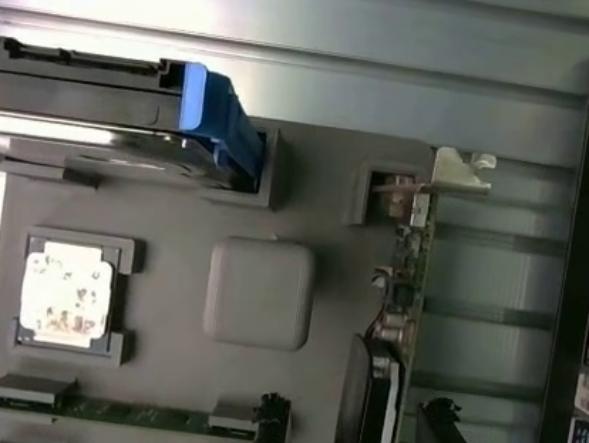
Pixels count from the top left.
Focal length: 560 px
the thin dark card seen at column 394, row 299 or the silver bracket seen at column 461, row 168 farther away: the thin dark card
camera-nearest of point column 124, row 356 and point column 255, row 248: point column 255, row 248
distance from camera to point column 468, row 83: 29.7 cm
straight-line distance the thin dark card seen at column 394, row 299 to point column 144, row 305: 14.1 cm
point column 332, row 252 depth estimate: 29.6 cm
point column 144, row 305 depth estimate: 29.7 cm
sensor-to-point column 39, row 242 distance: 28.7 cm
